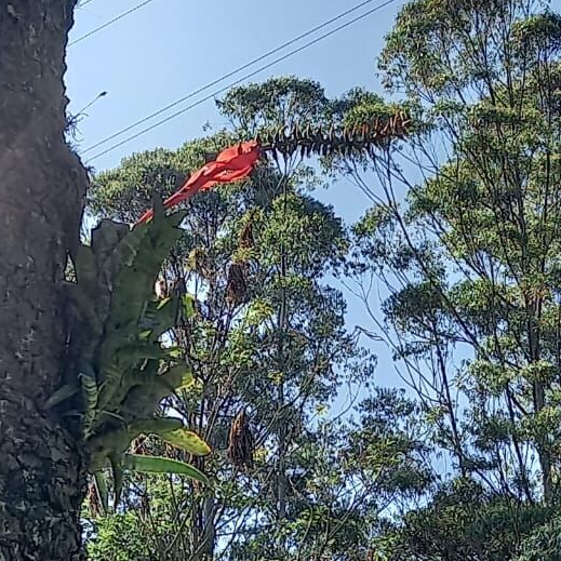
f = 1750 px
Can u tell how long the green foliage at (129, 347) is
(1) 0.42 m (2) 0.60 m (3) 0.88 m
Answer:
(1) 0.42 m
